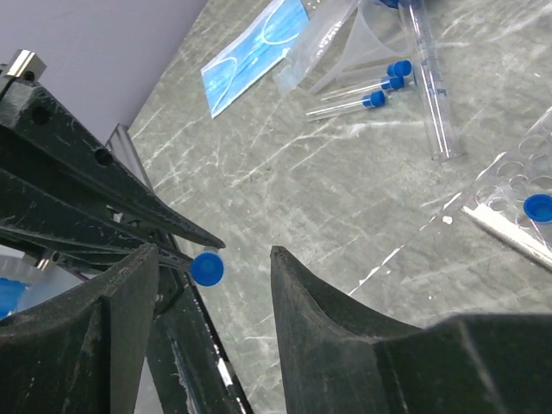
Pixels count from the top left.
**Question:** Pretend the robot grabs the blue cap at pixel (x=206, y=266) and brings it to the blue-capped tube at pixel (x=354, y=103). Does the gripper carry it left or right in the frame?
**Answer:** right

**Question:** Depth relative to the camera, the blue-capped tube at pixel (x=354, y=103) vs the blue cap at pixel (x=206, y=266): closer or farther?
**Answer:** farther

**Question:** Should the blue cap at pixel (x=206, y=266) go down or up in the frame in order to reach the blue-capped tube at pixel (x=354, y=103)?
**Answer:** up

